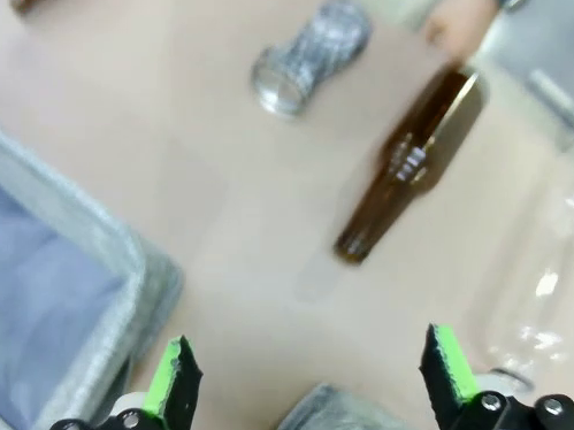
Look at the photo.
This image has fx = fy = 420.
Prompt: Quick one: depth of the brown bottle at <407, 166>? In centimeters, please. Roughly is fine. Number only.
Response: 30

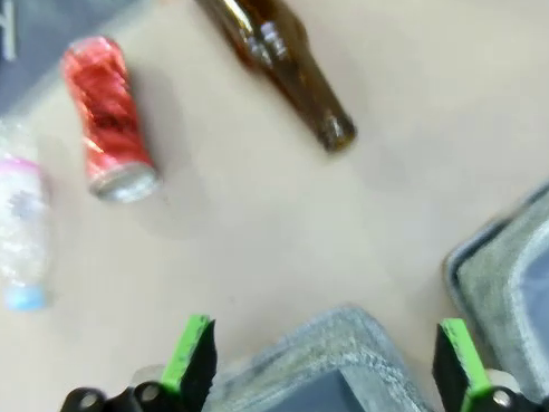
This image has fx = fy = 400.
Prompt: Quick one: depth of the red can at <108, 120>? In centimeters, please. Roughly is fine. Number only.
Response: 29

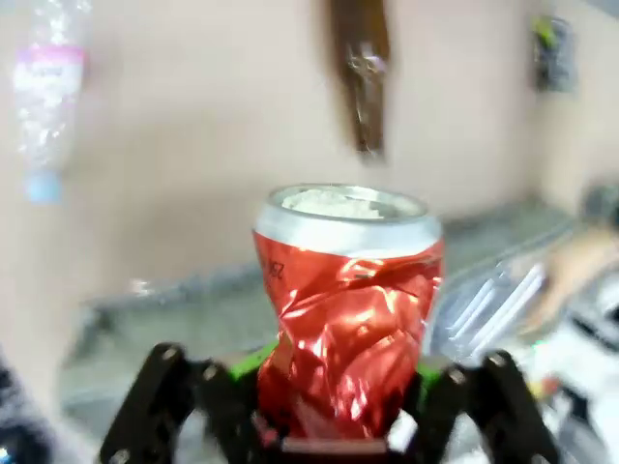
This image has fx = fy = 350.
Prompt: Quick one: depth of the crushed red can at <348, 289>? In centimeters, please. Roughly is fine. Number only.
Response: 10

